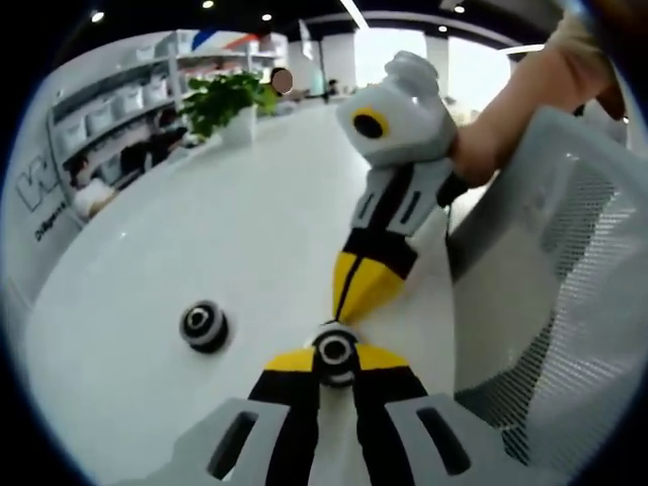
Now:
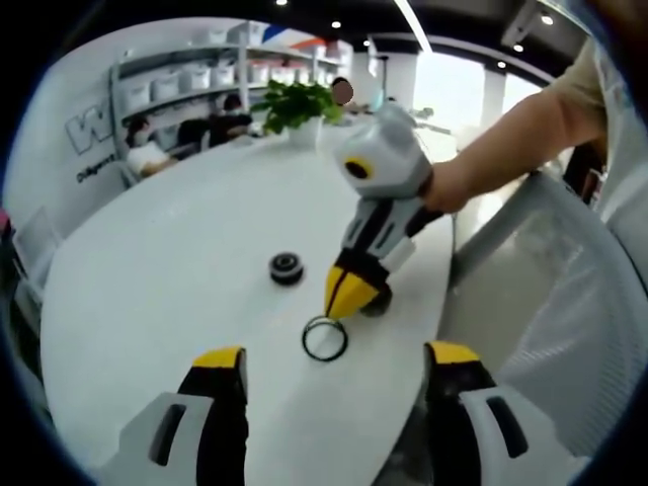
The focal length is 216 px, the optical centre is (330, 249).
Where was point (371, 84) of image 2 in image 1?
[309, 69]
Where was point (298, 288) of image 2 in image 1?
[227, 351]
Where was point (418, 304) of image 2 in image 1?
[417, 342]
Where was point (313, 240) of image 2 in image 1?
[242, 266]
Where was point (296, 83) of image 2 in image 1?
[219, 76]
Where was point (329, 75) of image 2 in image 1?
[266, 69]
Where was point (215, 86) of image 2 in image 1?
[149, 105]
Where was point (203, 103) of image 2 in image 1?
[141, 125]
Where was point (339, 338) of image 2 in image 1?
hidden
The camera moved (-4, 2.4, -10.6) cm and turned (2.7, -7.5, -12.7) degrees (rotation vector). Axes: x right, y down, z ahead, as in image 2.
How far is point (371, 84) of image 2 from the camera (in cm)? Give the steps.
Match in image 1: (309, 69)
Lens distortion: too large to triangulate
Depth ≈ 388.0 cm
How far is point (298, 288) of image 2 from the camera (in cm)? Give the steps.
Match in image 1: (227, 351)
Lens distortion: too large to triangulate
Depth ≈ 25.2 cm
